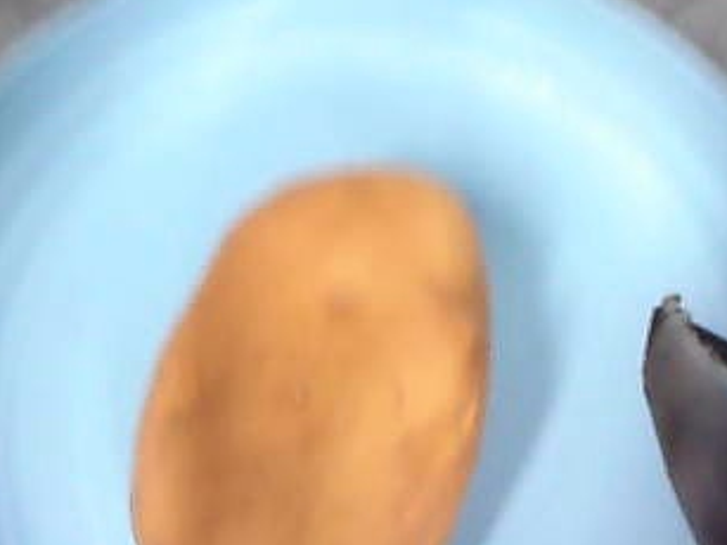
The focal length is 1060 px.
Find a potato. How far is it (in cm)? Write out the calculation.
Location: (318, 404)
Opposite edges: (143, 415), (481, 415)
Span in pixels = 481 - 143 = 338 px
Actual span ~ 5.8 cm
Distance = focal length * actual span / span in pixels = 1060 * 5.8 / 338 = 18.2 cm
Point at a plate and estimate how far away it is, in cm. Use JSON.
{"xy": [614, 110], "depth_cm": 23.7}
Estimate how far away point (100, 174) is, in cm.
25.0
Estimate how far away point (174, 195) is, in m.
0.25
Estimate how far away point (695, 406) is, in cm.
11.9
